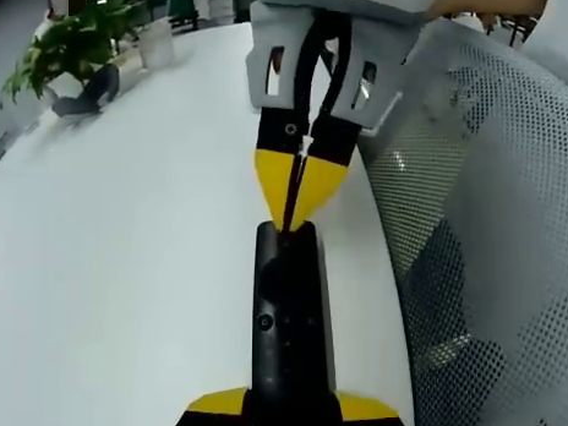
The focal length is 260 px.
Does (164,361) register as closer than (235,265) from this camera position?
Yes

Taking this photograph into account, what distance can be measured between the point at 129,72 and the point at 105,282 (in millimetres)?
722

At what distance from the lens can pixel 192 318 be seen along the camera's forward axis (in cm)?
15.6

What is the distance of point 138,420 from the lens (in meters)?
0.11

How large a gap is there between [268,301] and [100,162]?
12.34 inches

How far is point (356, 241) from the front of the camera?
190 millimetres

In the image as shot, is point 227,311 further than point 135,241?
No

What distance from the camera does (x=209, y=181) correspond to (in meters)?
0.24

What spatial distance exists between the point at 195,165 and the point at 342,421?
25.1 cm

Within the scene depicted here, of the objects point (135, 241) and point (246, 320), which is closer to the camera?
point (246, 320)

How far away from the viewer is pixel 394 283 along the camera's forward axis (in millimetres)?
167

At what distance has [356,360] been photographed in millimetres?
135

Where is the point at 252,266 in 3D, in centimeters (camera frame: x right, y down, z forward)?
(-2.2, 3.7, 18.0)

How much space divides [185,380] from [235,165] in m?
0.19

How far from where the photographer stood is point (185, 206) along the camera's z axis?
22.0 centimetres

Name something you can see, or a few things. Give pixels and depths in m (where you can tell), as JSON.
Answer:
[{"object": "potted plant", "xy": [74, 45]}, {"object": "white table", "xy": [98, 302], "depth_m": 0.163}, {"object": "black remote control", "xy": [290, 351], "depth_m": 0.119}]

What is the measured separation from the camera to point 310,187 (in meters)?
0.15

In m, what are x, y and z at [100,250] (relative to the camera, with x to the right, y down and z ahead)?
(-0.171, 0.026, 0.196)
